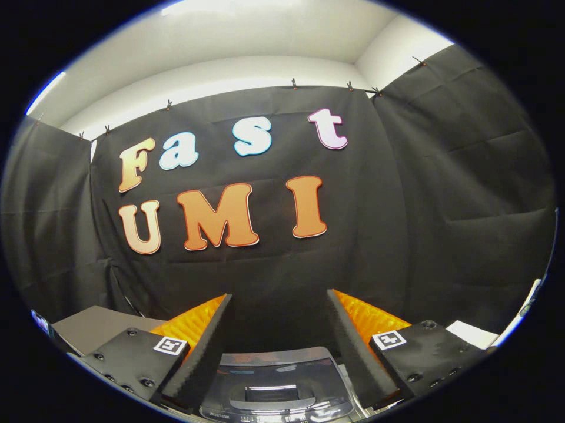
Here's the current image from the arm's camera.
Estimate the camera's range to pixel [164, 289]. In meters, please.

0.900 m.

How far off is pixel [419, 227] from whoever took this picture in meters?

0.814 m.

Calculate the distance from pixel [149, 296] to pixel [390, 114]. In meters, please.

2.043 m.

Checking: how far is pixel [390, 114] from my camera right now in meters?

0.903 m.

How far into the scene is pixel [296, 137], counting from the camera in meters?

0.939 m.

